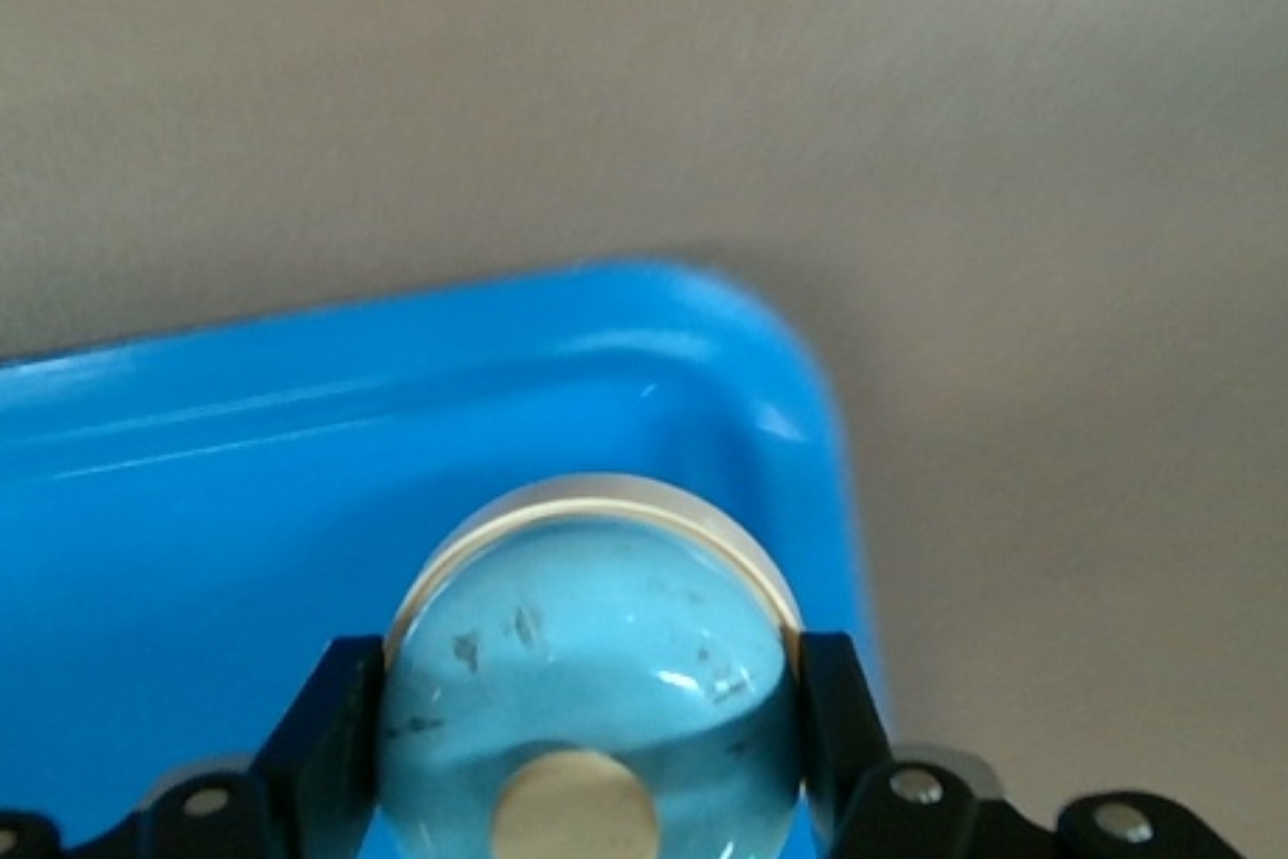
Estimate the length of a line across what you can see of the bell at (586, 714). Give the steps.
Actual span ~ 5.4 cm
Edges: (380, 714), (801, 714)
Span in the image = 801 - 380 = 421 px
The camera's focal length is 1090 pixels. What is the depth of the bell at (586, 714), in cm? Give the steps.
Distance = focal length * actual span / span in the image = 1090 * 5.4 / 421 = 14.0 cm
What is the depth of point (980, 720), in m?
0.221
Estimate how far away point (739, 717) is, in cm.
13.4
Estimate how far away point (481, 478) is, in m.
0.209
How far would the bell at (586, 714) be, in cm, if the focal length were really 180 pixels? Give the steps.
Distance = focal length * actual span / span in the image = 180 * 5.4 / 421 = 2.3 cm
